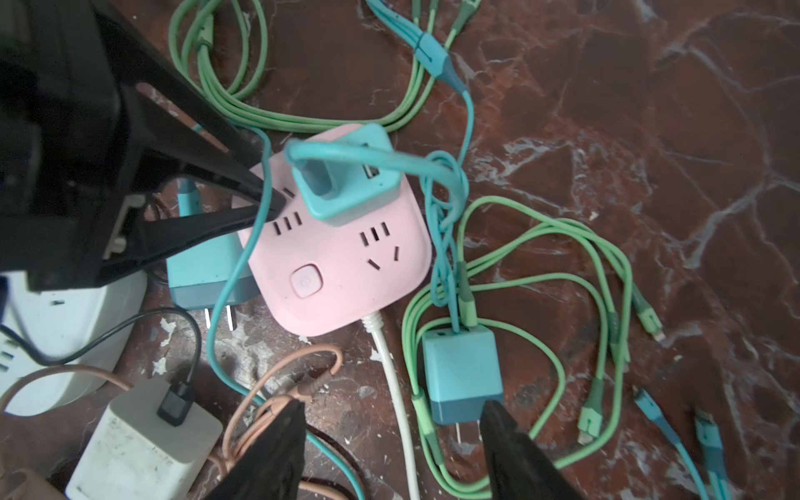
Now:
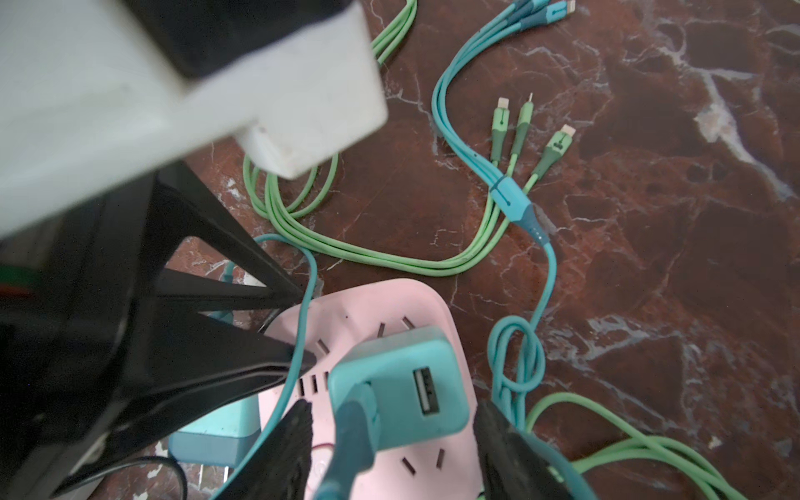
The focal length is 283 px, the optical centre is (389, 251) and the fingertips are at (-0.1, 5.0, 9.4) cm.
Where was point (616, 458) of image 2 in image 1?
[527, 238]
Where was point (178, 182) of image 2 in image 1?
[111, 13]
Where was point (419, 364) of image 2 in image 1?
[360, 141]
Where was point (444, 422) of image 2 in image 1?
[382, 181]
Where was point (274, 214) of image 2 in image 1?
[215, 97]
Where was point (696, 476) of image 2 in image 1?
[578, 235]
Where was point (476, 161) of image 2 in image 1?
[397, 23]
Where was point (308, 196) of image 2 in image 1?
[246, 76]
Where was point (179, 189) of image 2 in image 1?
[115, 20]
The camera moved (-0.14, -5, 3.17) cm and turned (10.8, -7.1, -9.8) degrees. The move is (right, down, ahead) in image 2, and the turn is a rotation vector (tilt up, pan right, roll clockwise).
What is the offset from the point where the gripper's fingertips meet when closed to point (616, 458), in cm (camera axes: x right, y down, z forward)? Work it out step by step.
Match in image 1: (527, 238)
Lens distortion: small, but non-square pixels can throw off triangulation
Depth ~ 13.4 cm
Right of the camera ~ 10.8 cm
Down from the camera ~ 9.2 cm
From the fingertips = (right, down, depth) - fingertips = (10.8, 9.2, 13.4) - (-0.1, 5.0, 9.4) = (10.9, 4.2, 4.0) cm
Between the fingers? no
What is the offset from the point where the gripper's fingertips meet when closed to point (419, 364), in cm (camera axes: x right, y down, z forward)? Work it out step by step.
Match in image 1: (360, 141)
Lens distortion: small, but non-square pixels can throw off triangulation
Depth ~ 8.5 cm
Right of the camera ~ 0.9 cm
Down from the camera ~ 3.2 cm
From the fingertips = (right, down, depth) - fingertips = (0.9, 3.2, 8.5) - (-0.1, 5.0, 9.4) = (1.0, -1.8, -0.9) cm
Between the fingers? no
